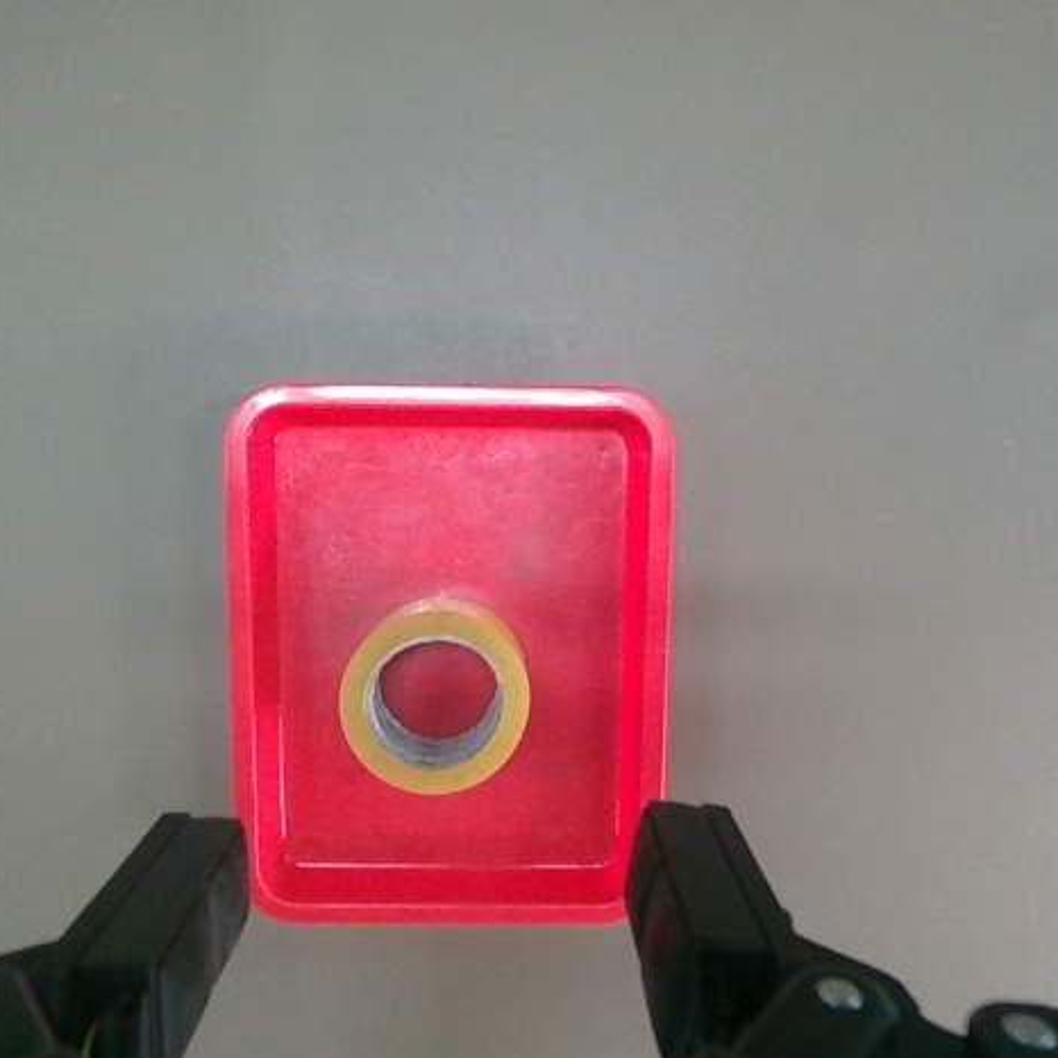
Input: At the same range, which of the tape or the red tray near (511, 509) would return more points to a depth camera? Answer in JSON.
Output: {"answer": "the red tray"}
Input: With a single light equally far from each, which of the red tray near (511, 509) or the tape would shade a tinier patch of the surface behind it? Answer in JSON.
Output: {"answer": "the tape"}
